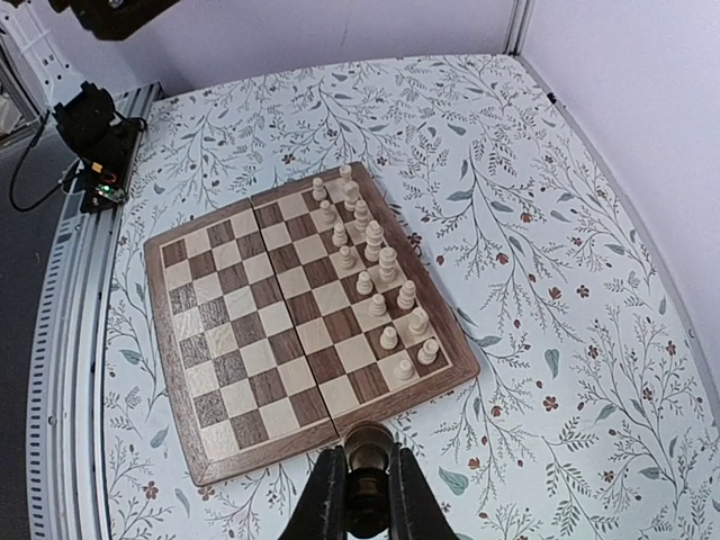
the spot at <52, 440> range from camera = 31.2 cm.
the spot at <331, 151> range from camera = 50.8 cm.
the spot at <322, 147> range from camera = 51.1 cm.
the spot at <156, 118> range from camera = 56.7 cm.
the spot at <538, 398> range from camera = 34.4 cm.
